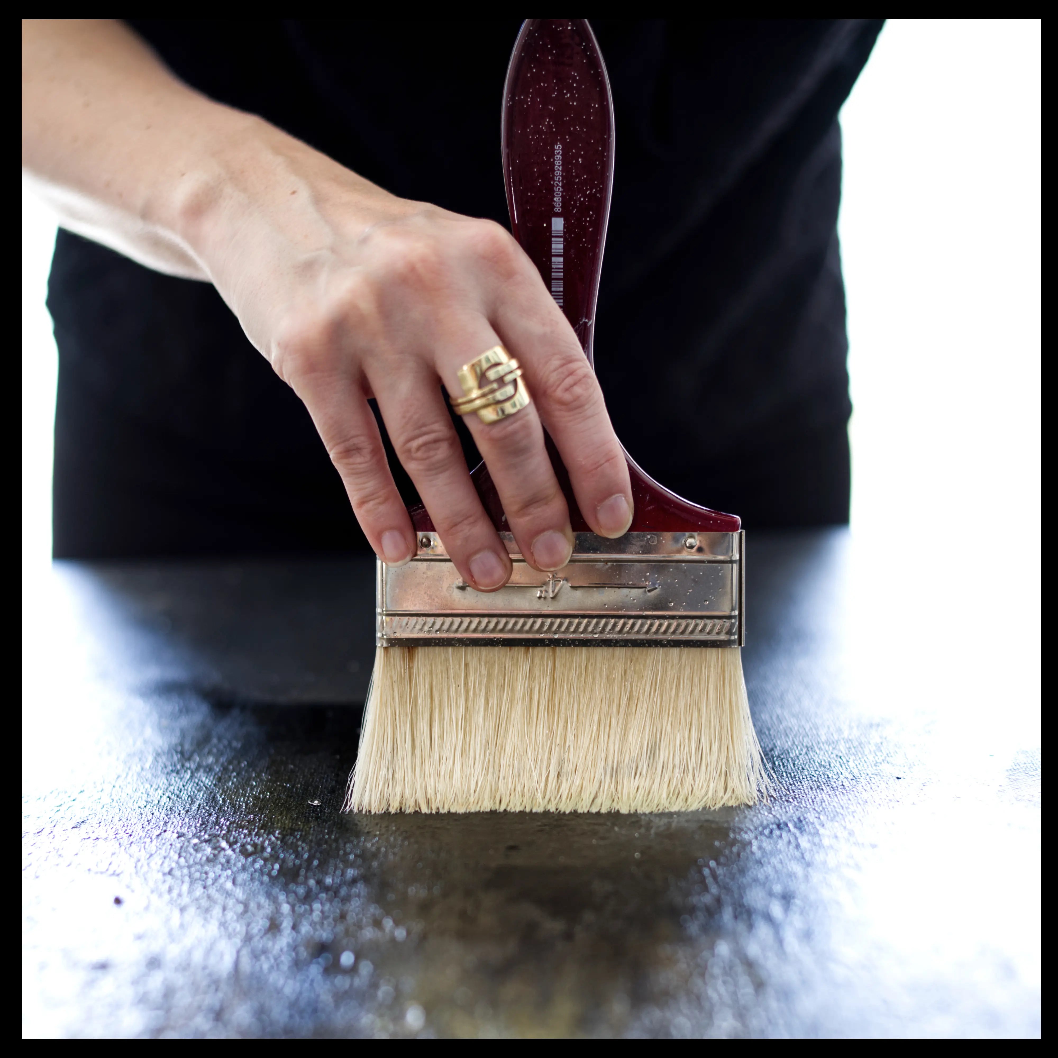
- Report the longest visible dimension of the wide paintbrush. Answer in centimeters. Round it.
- about 22 cm
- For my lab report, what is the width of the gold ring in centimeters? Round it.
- about 2 cm
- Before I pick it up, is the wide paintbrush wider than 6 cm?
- yep
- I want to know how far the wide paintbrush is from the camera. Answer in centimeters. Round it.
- about 41 cm
